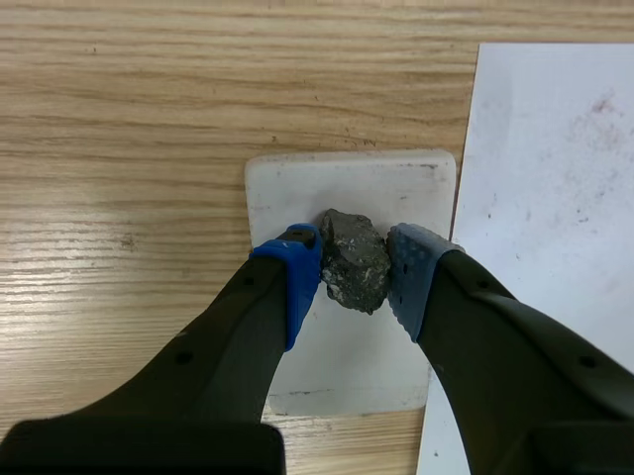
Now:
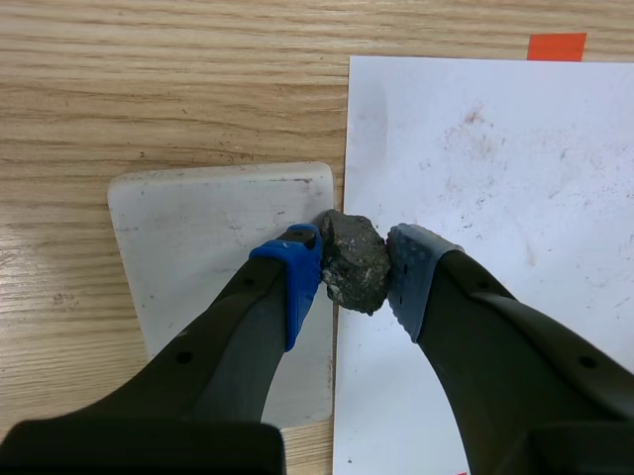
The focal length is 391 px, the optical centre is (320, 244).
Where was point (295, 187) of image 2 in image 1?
[420, 172]
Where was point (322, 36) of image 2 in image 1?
[454, 24]
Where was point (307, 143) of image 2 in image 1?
[429, 131]
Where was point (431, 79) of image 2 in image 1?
[561, 66]
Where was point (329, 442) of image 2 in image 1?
[417, 433]
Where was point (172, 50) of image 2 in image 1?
[312, 40]
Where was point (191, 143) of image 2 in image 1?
[320, 129]
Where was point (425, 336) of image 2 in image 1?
on the gripper
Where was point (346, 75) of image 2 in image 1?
[474, 63]
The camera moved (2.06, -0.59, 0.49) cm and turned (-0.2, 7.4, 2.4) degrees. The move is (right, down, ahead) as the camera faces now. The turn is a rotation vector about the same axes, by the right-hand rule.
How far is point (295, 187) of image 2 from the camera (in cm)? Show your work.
In image 1: (420, 172)
Lens distortion: small
With the camera's turn undone = (420, 172) rotated by (0.2, -7.4, -2.4) degrees = (365, 169)
Shift in x = 365 - 295 = 70 px
Pixels from centre = 365 - 320 = 45 px
Depth = (focal length × move right - pixels from centre × move ahead) / shift = (391 × 2.06 - 45 × 0.49) / 70 = (805.46 - 22.05) / 70 = 783.41 / 70 = 11.2 cm
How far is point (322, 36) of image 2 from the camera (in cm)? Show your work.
In image 1: (454, 24)
Lens distortion: small
With the camera's turn undone = (454, 24) rotated by (0.2, -7.4, -2.4) degrees = (391, 25)
Shift in x = 391 - 322 = 69 px
Pixels from centre = 391 - 320 = 71 px
Depth = (focal length × move right - pixels from centre × move ahead) / shift = (391 × 2.06 - 71 × 0.49) / 69 = (805.46 - 34.79) / 69 = 770.67 / 69 = 11.2 cm
